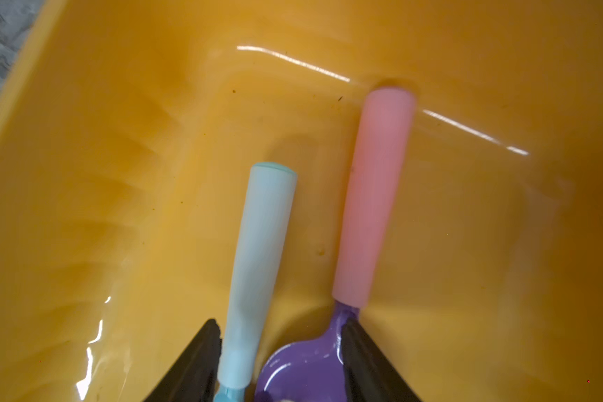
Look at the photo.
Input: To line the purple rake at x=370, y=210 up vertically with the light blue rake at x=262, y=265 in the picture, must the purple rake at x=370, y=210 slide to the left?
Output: yes
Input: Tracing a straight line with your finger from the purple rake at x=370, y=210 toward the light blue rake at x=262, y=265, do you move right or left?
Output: left
